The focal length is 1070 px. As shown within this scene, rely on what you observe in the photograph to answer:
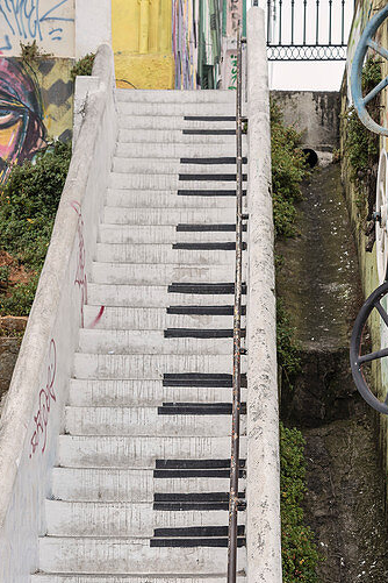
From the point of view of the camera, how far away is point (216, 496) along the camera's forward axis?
21.9 feet

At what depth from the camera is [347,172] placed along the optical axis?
12.5 m

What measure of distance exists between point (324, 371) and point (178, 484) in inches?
105

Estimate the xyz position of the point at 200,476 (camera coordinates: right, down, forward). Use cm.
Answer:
(4, 118, 681)

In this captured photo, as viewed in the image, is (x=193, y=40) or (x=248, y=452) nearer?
(x=248, y=452)

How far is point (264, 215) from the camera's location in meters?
8.22

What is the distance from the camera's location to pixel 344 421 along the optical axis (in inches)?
347

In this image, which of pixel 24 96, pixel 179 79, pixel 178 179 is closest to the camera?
pixel 178 179

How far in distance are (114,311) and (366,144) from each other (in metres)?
2.61

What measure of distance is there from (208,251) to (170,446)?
86.5 inches

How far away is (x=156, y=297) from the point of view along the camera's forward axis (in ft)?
27.1

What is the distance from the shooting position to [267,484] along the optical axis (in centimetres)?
572

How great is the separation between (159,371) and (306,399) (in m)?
1.89

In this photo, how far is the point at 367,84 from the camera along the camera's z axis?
8.60m

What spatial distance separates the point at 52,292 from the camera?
7.27 meters

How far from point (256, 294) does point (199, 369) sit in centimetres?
70

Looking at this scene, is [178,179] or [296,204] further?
[296,204]

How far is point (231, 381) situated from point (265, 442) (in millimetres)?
1463

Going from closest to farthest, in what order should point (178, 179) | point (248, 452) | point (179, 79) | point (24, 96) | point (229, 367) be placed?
point (248, 452), point (229, 367), point (178, 179), point (24, 96), point (179, 79)

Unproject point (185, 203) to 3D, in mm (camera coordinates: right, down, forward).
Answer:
(-69, -742, 9295)

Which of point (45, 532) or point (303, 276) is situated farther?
point (303, 276)

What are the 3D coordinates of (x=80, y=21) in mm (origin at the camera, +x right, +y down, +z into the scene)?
(-1251, -2989, 12547)

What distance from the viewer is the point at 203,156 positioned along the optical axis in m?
10.1
